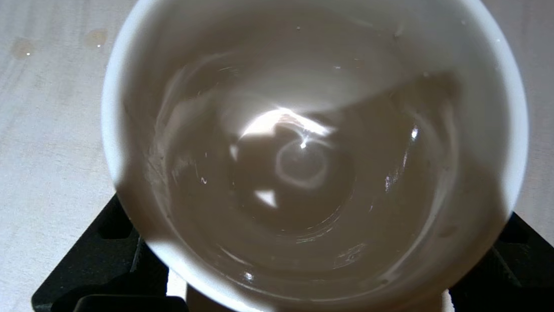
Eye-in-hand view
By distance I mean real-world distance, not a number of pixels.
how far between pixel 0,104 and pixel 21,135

0.021 metres

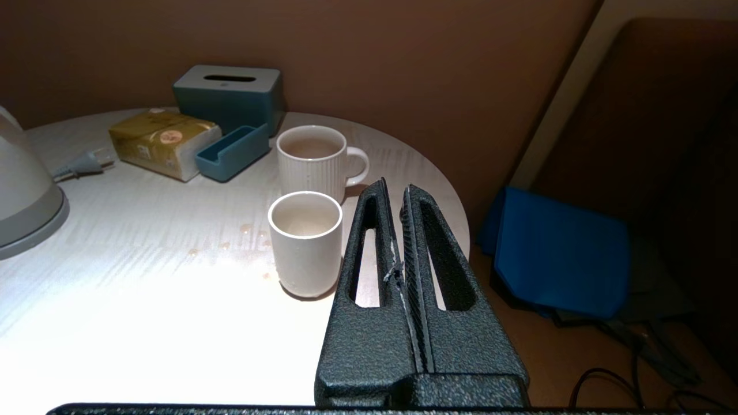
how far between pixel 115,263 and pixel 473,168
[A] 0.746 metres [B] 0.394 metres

[A]

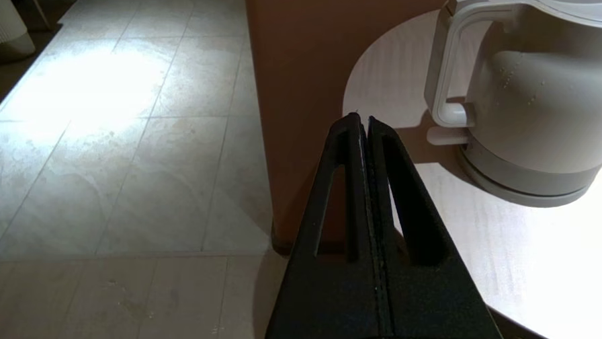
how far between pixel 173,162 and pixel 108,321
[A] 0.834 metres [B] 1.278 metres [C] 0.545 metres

[C]

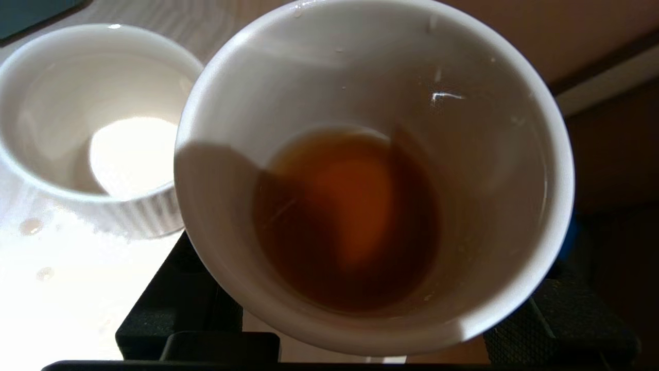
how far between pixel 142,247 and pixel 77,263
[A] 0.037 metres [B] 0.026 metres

[A]

